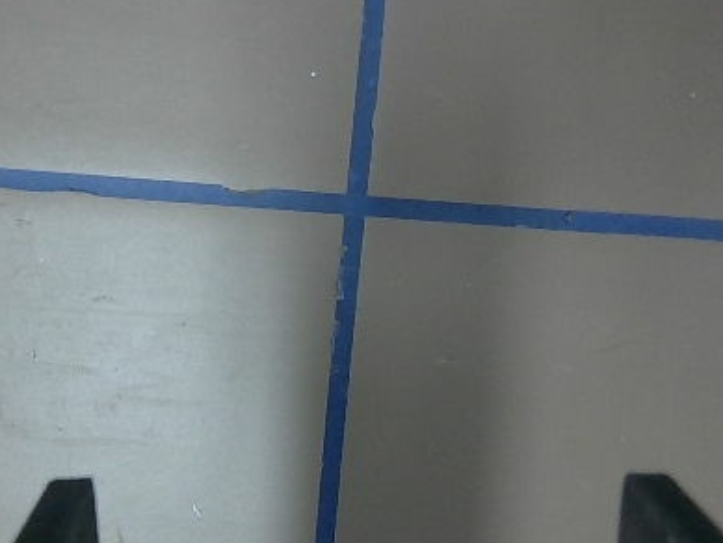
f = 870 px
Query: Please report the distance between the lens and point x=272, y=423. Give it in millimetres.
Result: About 437 millimetres.
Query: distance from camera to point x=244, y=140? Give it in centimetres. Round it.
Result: About 41 centimetres from the camera.
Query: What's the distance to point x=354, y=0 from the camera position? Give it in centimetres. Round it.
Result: It's roughly 40 centimetres from the lens.
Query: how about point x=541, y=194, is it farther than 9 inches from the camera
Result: Yep
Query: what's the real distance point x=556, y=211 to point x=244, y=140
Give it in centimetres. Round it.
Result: They're about 15 centimetres apart.
